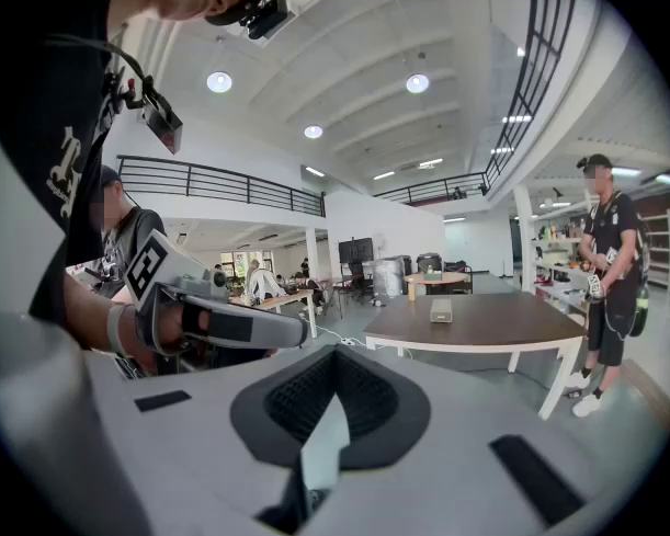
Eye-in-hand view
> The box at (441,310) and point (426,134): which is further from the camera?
Point (426,134), by depth.
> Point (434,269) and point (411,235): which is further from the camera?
Point (411,235), by depth.
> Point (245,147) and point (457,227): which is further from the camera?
Point (457,227), by depth.
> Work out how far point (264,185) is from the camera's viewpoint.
Maybe 13.7 feet.
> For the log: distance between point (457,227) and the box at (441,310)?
Estimated: 21.8 feet.
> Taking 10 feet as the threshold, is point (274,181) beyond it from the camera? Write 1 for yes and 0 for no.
1
